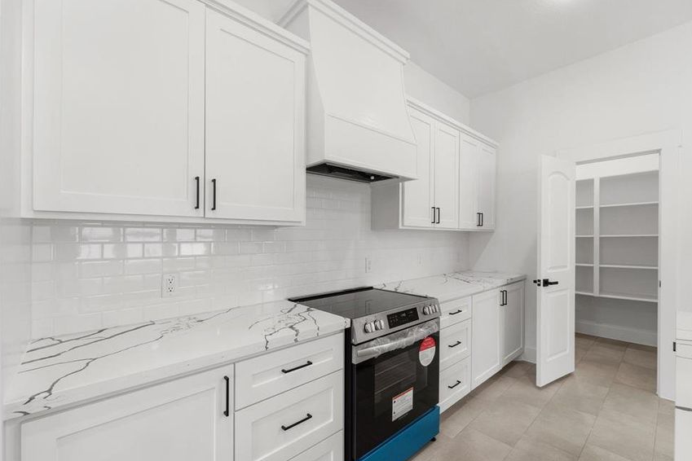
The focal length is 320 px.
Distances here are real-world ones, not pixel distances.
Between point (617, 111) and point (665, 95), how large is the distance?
1.09 ft

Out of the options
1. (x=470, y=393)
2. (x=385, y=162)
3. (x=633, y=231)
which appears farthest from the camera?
(x=633, y=231)

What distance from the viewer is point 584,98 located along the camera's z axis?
3262 millimetres

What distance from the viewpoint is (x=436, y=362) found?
219cm

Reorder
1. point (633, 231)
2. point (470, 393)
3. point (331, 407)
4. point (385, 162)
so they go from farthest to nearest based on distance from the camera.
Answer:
point (633, 231)
point (470, 393)
point (385, 162)
point (331, 407)

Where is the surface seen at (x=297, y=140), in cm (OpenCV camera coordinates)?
(-27, -50, 180)

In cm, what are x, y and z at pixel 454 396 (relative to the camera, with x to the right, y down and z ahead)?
(83, 126, 247)

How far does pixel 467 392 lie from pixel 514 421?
1.19 ft

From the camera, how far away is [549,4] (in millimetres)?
2452

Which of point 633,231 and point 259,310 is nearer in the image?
point 259,310

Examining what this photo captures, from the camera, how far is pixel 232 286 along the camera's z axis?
75.1 inches

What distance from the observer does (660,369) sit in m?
2.74

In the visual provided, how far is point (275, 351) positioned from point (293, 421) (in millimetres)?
357

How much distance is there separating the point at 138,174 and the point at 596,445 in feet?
10.1

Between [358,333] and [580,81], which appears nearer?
[358,333]

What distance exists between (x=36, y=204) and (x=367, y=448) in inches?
70.7

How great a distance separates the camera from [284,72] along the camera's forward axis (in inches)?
68.6

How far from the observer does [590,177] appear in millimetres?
4372

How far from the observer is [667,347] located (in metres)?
2.73

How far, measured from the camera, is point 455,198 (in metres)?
3.11

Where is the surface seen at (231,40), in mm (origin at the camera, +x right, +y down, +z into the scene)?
(-545, -911, 1557)

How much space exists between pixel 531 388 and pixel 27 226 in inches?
143

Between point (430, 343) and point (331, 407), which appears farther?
point (430, 343)
